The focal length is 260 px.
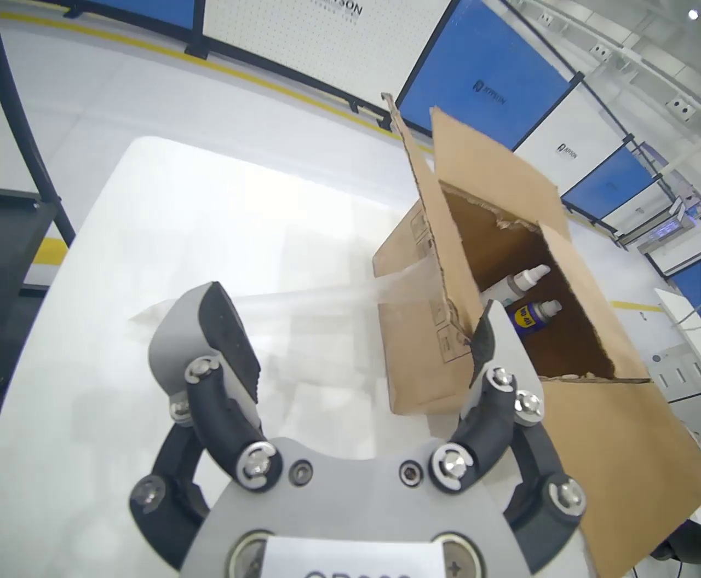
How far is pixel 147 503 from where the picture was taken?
0.06 meters

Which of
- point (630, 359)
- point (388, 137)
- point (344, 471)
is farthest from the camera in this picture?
point (388, 137)

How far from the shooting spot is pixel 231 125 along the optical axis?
1.37m

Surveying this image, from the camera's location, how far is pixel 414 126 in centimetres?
235.0

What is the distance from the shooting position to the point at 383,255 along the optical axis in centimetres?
39.0

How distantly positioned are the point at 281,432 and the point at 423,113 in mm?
2711

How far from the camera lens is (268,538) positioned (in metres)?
0.05

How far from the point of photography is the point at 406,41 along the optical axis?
1.77 meters

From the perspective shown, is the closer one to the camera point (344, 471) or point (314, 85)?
point (344, 471)

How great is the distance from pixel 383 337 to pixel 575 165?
4.00 m

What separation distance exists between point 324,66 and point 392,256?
7.070 feet

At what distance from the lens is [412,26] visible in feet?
5.58

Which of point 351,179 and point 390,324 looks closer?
point 390,324

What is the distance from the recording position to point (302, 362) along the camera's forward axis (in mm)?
297

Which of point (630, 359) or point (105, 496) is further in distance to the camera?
point (630, 359)

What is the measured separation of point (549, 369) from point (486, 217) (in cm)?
25.8

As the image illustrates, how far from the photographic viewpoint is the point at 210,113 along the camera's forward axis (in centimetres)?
134.2

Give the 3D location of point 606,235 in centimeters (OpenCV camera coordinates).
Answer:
(420.2, -91.2, 419.0)

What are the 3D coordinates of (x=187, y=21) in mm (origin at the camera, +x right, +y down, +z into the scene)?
(-1030, -1619, 1436)

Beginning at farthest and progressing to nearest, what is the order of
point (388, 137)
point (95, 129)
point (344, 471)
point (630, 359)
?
point (388, 137) → point (95, 129) → point (630, 359) → point (344, 471)

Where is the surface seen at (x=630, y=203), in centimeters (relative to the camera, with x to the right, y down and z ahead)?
(418.5, -131.9, 371.1)

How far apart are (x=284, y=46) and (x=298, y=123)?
554mm

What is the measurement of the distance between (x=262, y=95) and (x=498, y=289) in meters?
2.00
